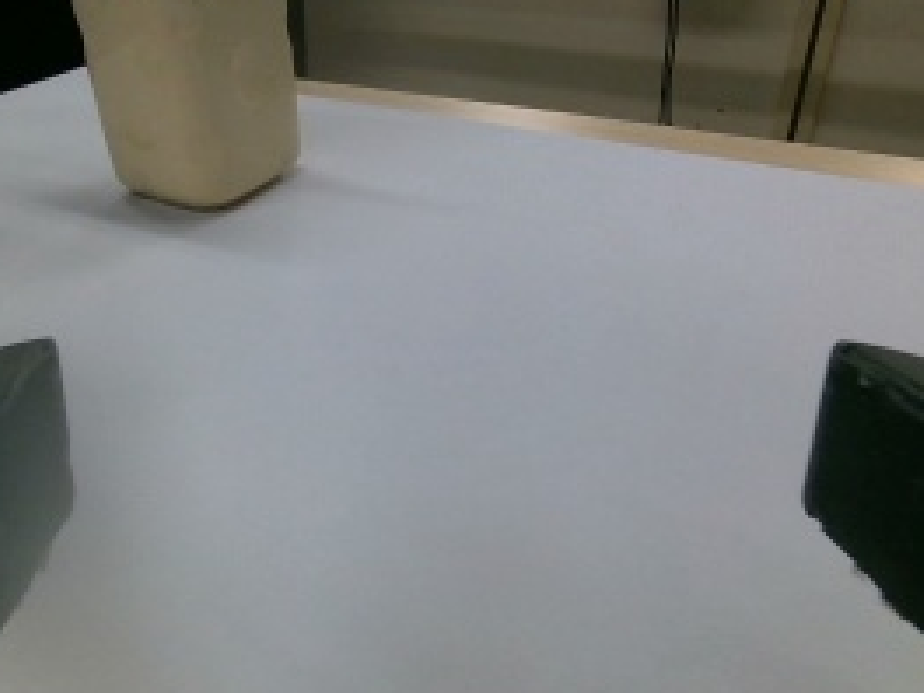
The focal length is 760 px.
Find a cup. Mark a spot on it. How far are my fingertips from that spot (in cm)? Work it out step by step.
Where the fingertips would meet: at (426, 358), depth ≈ 11.2 cm
Cup: at (190, 61), depth ≈ 34.0 cm
Forward = object depth - fingertip depth = 34.0 - 11.2 = 22.8 cm
Right of the fingertips ≈ -8.7 cm
Down from the fingertips ≈ -12.0 cm
Total distance = √(forward² + right² + down²) = √(22.8² + (-8.7)² + (-12.0)²) = 27.2 cm
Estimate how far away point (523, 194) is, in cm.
37.8
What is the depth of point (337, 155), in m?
0.440
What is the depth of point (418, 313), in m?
0.291
